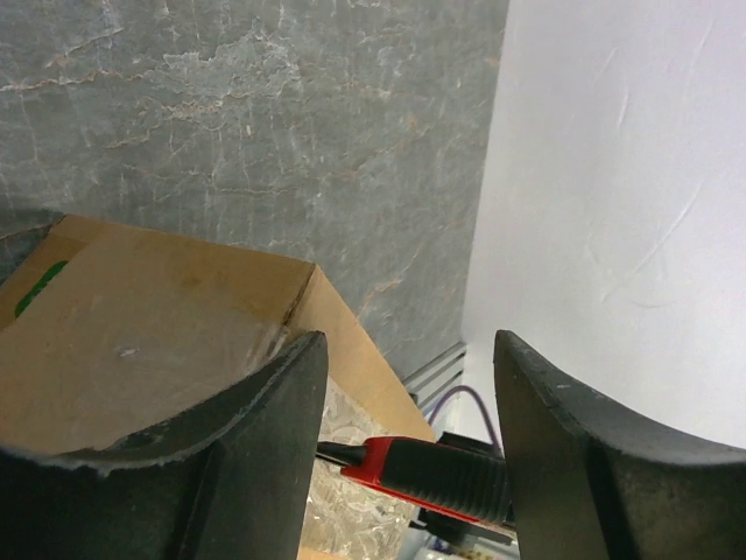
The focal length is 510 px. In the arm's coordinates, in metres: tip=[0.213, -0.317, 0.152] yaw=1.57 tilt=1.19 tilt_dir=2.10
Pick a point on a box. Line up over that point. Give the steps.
Box: at (72, 362)
Where the gripper would land: (337, 329)
Error right in the image ≈ -0.046 m
Error up in the image ≈ -0.002 m
Image right, in the arm's axes = (cos(yaw), sin(yaw)) = (cos(1.57), sin(1.57)) = (0.001, 1.000)
Image up, in the arm's axes = (-sin(yaw), cos(yaw)) = (-1.000, 0.001)
Move = error right × image right + error up × image up = -0.046 × (0.001, 1.000) + (-0.002) × (-1.000, 0.001) = (0.002, -0.046) m
Goal = tip + move = (0.213, -0.317) + (0.002, -0.046) = (0.215, -0.363) m
Length of the move = √(0.002² + (-0.046)²) = 0.046 m
Lined up to begin with (within 0.02 m)? 0.046 ≥ 0.02, so no
